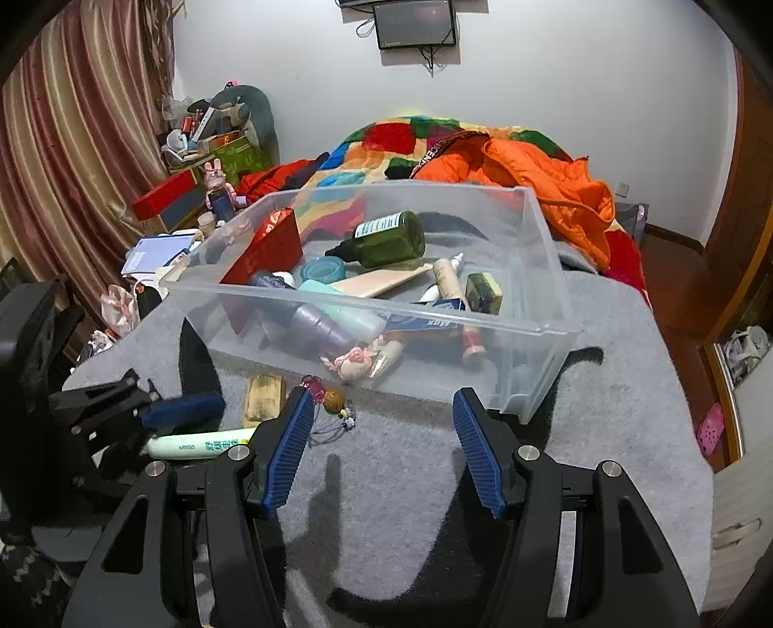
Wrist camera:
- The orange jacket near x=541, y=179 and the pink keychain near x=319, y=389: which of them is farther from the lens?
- Probably the orange jacket.
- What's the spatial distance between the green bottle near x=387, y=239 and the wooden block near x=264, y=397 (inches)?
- Approximately 6.0 inches.
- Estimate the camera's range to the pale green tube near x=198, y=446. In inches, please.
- The depth is 5.5 inches.
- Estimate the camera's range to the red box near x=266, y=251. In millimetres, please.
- Approximately 248 millimetres.
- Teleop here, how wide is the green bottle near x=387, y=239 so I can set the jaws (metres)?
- Probably around 0.041 metres.
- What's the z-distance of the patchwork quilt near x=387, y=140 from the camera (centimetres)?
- The patchwork quilt near x=387, y=140 sits about 72.6 centimetres away.
